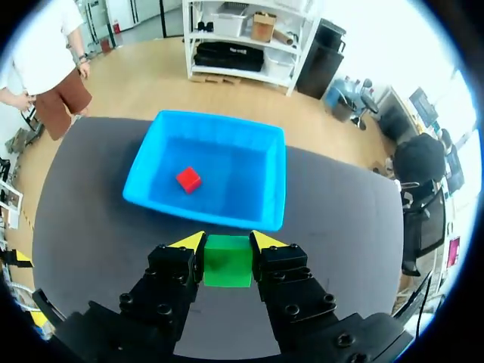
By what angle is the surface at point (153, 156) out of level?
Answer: 90 deg
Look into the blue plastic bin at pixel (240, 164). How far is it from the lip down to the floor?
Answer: 7.1 cm
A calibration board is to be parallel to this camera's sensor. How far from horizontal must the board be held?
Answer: 24 deg
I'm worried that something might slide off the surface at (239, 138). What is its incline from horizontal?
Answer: 86 deg
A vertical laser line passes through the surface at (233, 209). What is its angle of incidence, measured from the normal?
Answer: 1 deg
